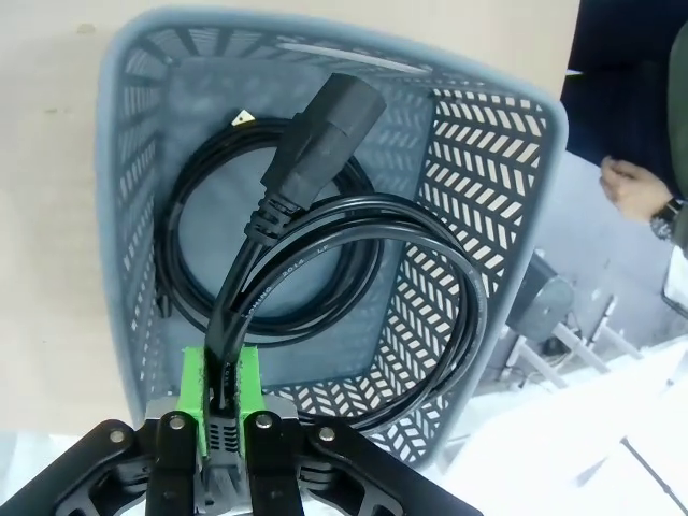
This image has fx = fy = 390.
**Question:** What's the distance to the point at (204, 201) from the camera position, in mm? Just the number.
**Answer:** 261

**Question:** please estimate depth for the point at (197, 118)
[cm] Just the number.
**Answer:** 23.1

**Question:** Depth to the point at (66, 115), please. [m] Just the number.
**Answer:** 0.218

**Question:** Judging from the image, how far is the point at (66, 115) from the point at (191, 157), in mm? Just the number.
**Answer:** 108

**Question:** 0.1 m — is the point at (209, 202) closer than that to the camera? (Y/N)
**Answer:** N

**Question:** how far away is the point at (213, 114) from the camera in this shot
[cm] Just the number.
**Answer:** 23.3

